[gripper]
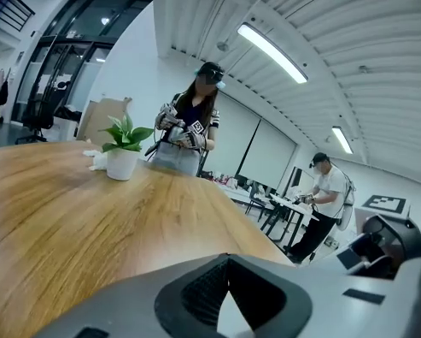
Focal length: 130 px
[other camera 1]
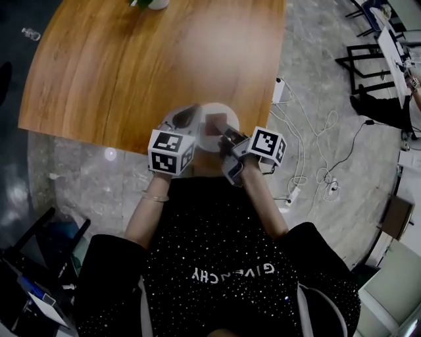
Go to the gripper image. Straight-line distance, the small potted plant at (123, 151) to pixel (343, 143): 3.79 m.
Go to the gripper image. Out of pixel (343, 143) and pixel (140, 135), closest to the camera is pixel (140, 135).
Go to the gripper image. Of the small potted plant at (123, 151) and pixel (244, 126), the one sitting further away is pixel (244, 126).
